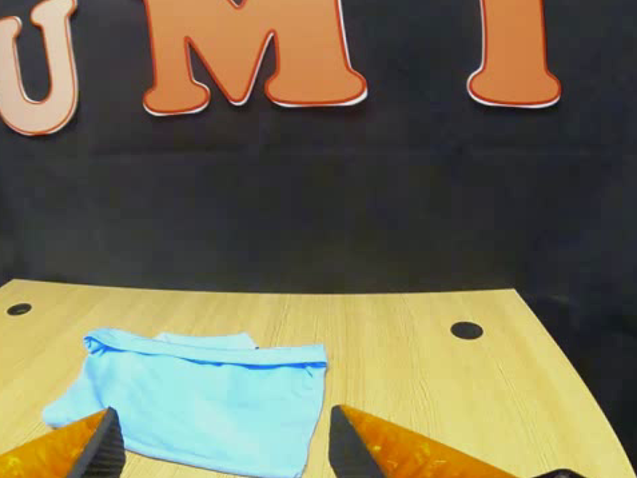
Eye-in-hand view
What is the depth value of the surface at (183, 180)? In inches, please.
27.3 inches
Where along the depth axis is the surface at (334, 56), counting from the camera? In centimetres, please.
57.4 centimetres
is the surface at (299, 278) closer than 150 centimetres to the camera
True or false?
true
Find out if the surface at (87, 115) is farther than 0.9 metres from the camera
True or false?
false
